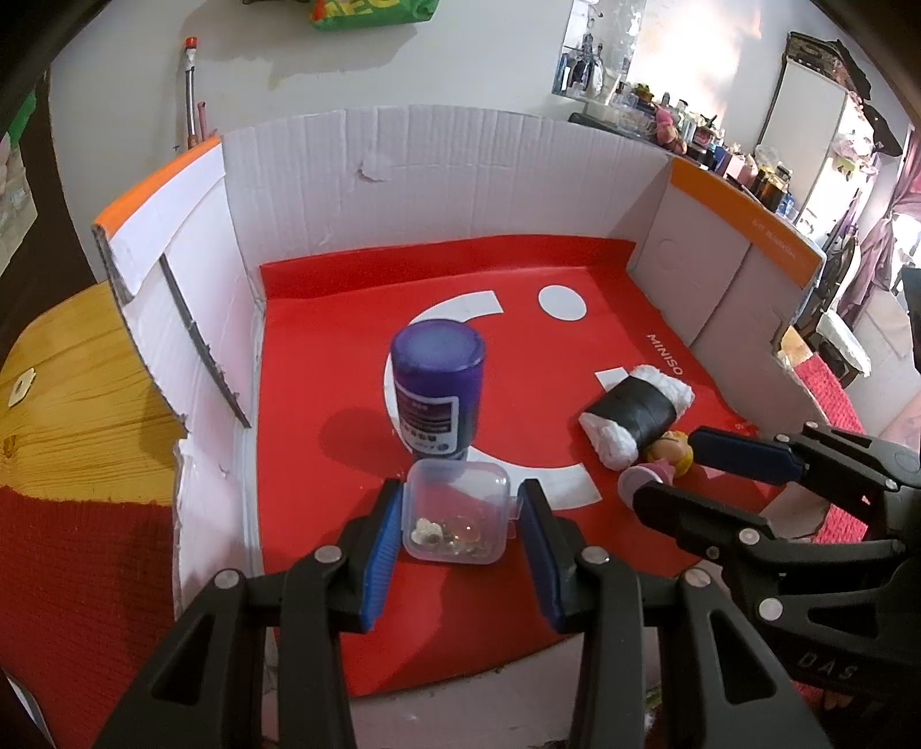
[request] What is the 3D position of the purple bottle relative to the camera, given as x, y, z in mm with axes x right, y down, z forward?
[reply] -7, -11, 93
